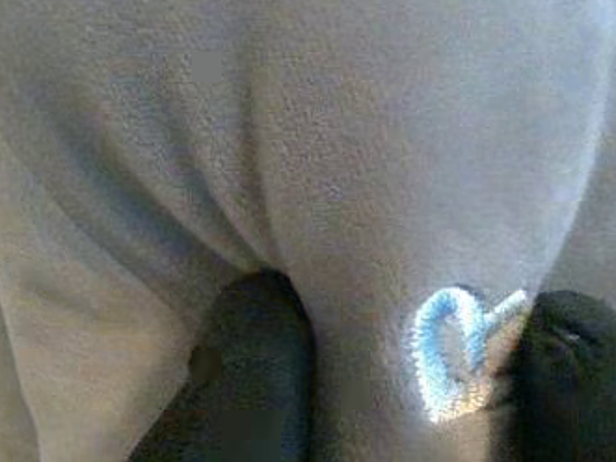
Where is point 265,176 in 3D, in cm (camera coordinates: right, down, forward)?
(-0.5, -0.6, 8.6)

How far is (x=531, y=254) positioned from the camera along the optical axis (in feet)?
0.278

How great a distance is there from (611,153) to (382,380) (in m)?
0.045

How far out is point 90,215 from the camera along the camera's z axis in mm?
98

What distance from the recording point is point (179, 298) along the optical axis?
0.098 m

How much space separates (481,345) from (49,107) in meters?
0.057

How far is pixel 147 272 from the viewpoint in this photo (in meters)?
0.099

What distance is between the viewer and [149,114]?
8.8 centimetres

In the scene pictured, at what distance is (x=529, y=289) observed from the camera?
0.275ft

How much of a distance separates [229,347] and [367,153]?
25 millimetres

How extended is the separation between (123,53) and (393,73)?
3.0 centimetres

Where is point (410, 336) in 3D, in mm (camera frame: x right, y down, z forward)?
(11, 11, 79)

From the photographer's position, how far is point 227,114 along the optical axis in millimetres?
86

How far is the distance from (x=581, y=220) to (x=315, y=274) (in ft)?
0.123

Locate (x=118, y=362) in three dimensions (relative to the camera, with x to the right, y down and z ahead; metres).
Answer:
(-0.026, 0.018, 0.104)

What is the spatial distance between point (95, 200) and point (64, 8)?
0.076ft

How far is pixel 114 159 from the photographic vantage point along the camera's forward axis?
0.092 metres

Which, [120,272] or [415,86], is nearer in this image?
[415,86]

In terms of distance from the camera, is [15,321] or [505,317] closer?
[505,317]

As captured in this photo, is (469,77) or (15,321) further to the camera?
(15,321)

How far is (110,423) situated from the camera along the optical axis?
0.349 feet
